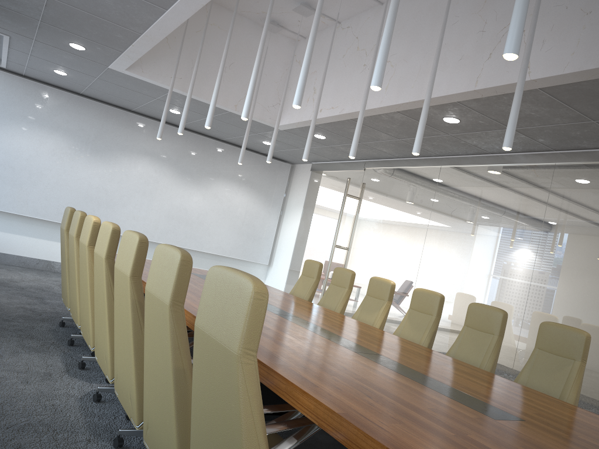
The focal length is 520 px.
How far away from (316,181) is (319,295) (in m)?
2.62

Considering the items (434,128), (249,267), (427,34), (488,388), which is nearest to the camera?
(488,388)

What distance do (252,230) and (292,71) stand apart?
438 centimetres

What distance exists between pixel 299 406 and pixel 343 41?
6.36 metres

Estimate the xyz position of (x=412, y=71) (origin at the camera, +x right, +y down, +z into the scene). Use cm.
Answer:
(134, -181, 614)

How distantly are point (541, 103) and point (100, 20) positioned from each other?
15.7 feet

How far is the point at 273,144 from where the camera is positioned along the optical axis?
7.39 metres

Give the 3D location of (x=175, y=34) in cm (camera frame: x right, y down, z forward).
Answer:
(-188, -289, 789)

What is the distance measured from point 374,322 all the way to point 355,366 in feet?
9.91

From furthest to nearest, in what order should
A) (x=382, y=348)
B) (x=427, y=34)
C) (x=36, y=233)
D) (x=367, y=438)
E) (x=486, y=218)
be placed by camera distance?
(x=36, y=233) > (x=486, y=218) > (x=427, y=34) > (x=382, y=348) > (x=367, y=438)

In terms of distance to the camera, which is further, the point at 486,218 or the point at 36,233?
the point at 36,233

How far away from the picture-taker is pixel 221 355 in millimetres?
1828

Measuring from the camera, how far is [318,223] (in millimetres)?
11141

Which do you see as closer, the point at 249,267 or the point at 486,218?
the point at 486,218

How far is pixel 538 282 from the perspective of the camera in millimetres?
6572

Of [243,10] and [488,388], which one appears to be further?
[243,10]

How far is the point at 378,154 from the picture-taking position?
933 cm

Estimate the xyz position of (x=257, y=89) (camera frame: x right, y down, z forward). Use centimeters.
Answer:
(-68, -217, 830)

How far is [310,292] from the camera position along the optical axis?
7.56 metres

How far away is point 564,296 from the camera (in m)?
6.25

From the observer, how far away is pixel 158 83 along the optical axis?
7867 mm

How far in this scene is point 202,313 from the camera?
6.67 ft

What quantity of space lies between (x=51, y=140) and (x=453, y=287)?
772 centimetres
